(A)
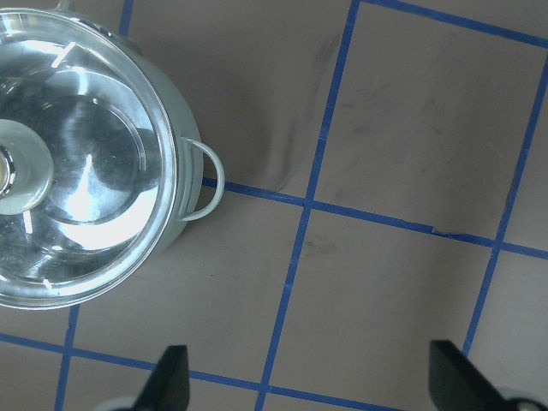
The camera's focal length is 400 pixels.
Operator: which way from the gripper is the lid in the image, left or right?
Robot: left
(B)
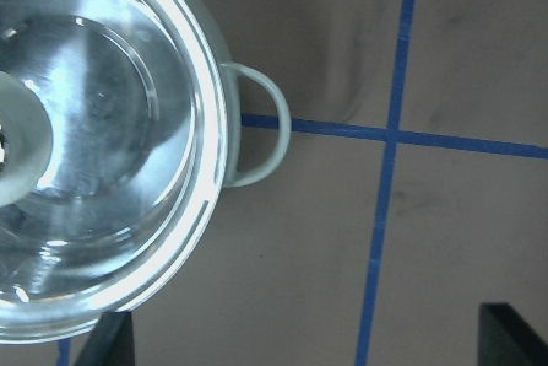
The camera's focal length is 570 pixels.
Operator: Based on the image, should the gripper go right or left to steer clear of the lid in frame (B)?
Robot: right
